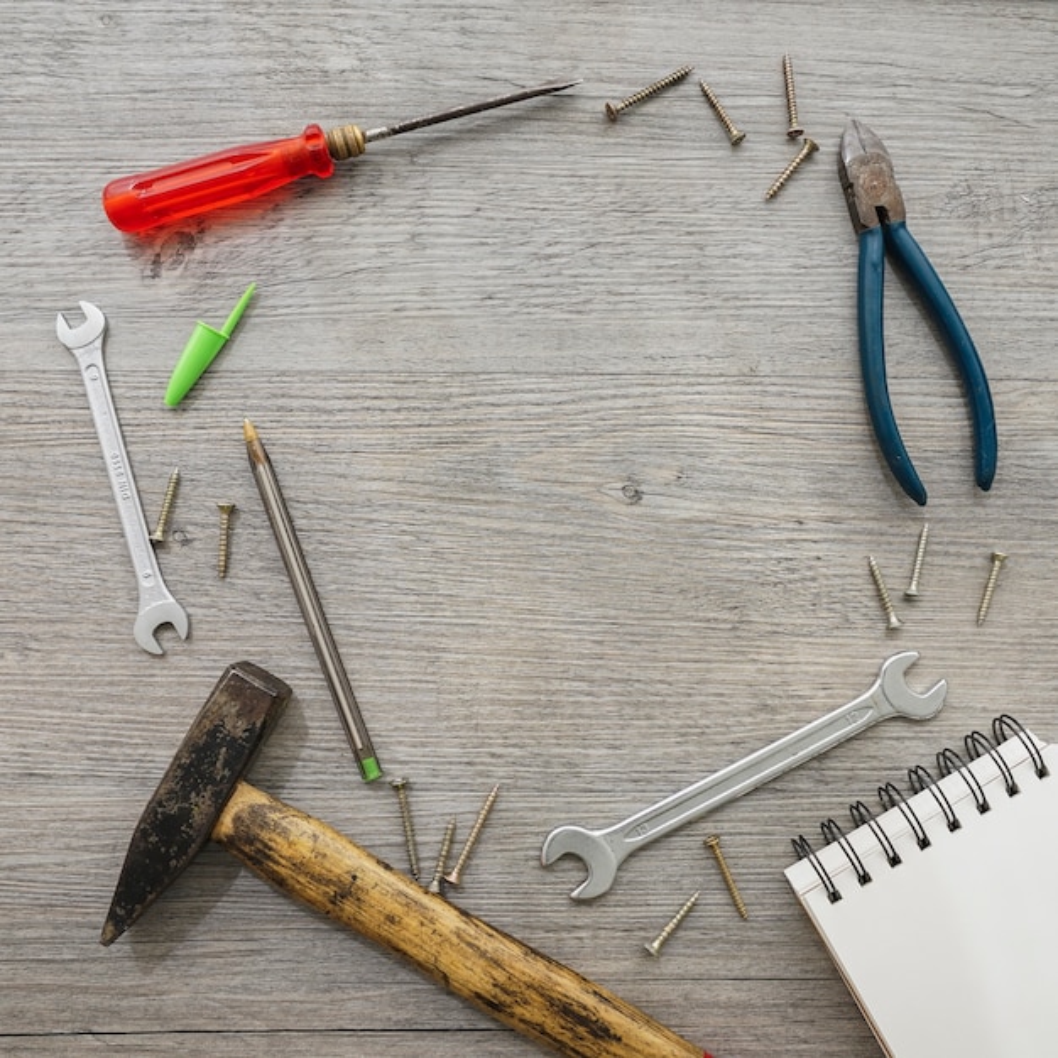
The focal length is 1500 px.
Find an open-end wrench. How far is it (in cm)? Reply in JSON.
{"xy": [741, 776], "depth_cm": 57.9}
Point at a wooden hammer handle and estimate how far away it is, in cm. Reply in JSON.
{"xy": [436, 935], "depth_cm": 54.5}
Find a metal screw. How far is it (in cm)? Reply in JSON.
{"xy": [472, 837], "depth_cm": 57.1}
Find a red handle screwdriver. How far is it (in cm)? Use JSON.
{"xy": [259, 168], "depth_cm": 57.0}
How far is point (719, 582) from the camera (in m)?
0.590
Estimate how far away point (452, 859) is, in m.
0.575
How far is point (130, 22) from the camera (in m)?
0.585
